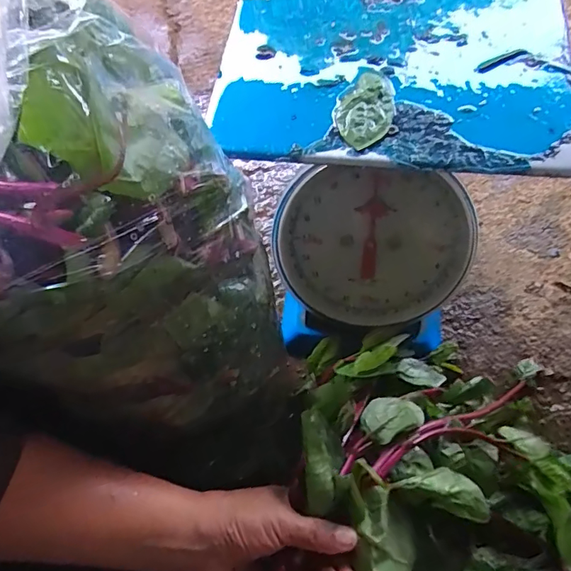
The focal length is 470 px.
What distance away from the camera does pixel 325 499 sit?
344mm

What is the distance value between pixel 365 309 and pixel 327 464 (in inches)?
8.91

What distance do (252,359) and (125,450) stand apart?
11.7 centimetres

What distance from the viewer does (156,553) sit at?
315 millimetres

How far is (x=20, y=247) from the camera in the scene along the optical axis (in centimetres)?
20.0

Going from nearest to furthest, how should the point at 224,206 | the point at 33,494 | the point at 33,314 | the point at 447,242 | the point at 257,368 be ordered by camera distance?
the point at 33,314
the point at 224,206
the point at 33,494
the point at 257,368
the point at 447,242

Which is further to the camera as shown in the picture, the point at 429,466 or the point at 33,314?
the point at 429,466

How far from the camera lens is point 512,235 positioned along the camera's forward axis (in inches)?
24.91

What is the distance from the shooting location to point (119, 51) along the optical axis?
0.569ft

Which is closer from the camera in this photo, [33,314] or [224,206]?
[33,314]

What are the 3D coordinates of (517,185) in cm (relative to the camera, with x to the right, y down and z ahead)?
(33.0, -14.3, 66.8)

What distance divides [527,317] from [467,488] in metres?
0.271

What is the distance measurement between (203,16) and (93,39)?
0.860 m

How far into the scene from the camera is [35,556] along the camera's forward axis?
0.293 m

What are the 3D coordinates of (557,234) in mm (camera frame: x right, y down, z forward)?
(366, -68, 630)

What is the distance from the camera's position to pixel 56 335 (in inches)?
9.02

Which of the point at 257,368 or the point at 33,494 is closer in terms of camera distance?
the point at 33,494

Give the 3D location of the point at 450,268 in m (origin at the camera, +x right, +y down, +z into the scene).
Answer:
(0.175, -0.018, 0.498)

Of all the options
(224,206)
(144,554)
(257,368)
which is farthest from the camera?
(257,368)

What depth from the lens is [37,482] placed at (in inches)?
11.31

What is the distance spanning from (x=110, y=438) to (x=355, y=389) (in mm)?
232

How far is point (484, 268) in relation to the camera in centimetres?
61.1

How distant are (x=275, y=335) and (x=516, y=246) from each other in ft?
1.277
